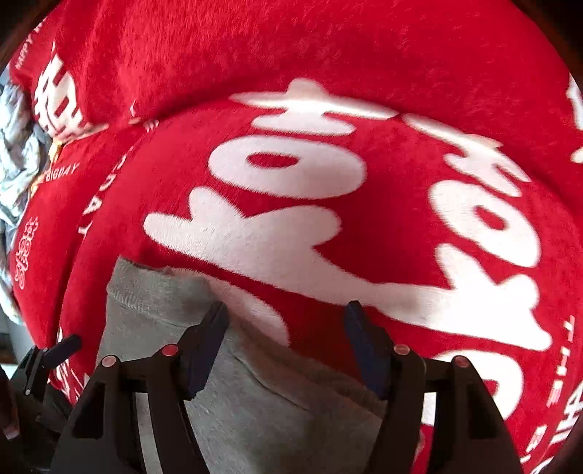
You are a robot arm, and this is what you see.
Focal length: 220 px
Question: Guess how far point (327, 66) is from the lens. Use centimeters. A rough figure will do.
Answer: 12 cm

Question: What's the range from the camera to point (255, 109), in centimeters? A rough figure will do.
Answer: 21 cm

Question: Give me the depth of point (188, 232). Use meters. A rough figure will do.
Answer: 0.16 m

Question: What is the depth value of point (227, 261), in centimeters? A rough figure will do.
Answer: 14 cm

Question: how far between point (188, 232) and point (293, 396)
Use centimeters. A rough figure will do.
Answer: 13 cm

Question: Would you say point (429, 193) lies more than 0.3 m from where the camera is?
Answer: No

